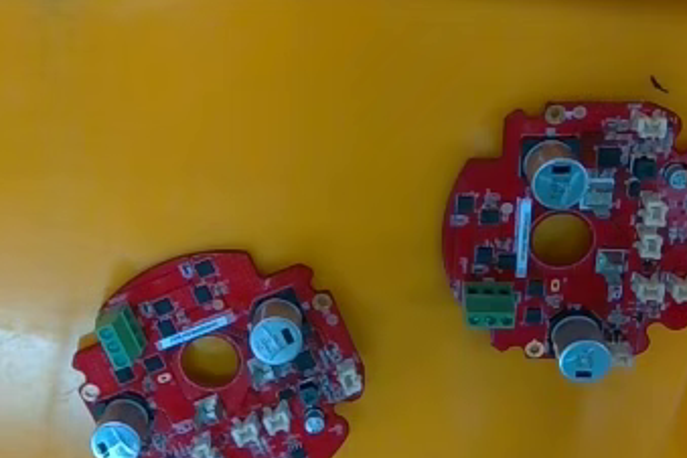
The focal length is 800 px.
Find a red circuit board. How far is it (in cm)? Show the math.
Position in the image: (270, 420)
Edges: (148, 415), (342, 318)
Size in pixels = √((342 − 148)² + (415 − 318)²) = 217 px
Real size ≈ 7.3 cm
Distance from the camera = focal length × real size ÷ size in pixels = 800 × 7.3 ÷ 217 = 26.9 cm
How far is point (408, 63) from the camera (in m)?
0.236
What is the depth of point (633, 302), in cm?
25.4
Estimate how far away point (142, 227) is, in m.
0.252
